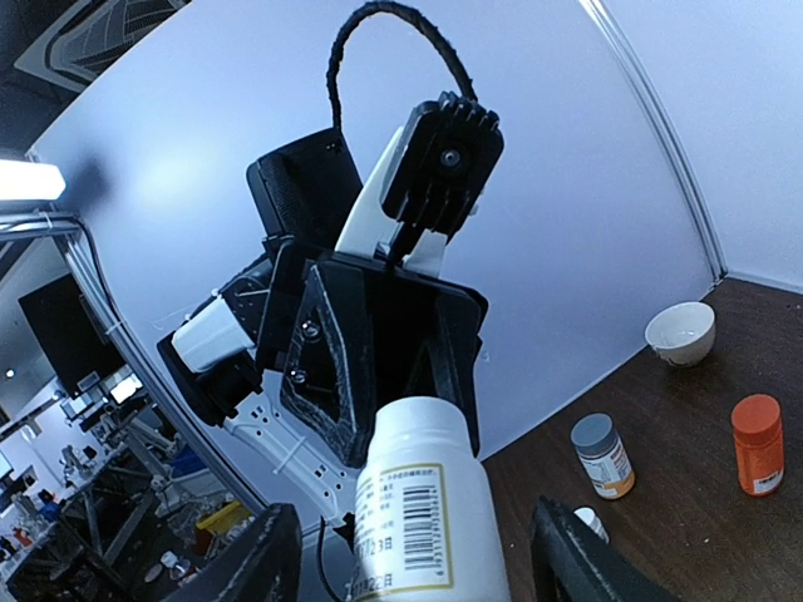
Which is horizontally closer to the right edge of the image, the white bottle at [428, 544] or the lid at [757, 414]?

the lid

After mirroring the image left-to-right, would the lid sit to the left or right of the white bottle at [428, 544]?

left

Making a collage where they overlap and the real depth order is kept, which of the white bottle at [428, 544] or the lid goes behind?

the lid

